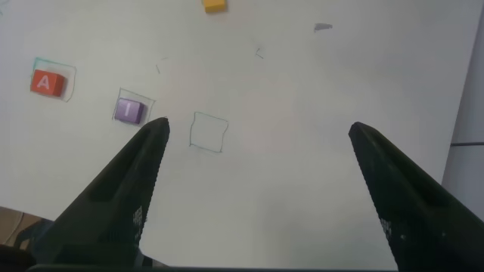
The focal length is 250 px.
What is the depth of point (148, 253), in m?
0.337
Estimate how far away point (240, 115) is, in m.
0.354
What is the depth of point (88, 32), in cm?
34.5
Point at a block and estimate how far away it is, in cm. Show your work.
Location: (48, 81)
Endpoints: (45, 94), (50, 71)
Size in pixels = sqrt((50 - 45)^2 + (94 - 71)^2) = 24 px
Actual size: about 3.0 cm
Depth = focal length * actual size / size in pixels = 250 * 3.0 / 24 = 31.2 cm
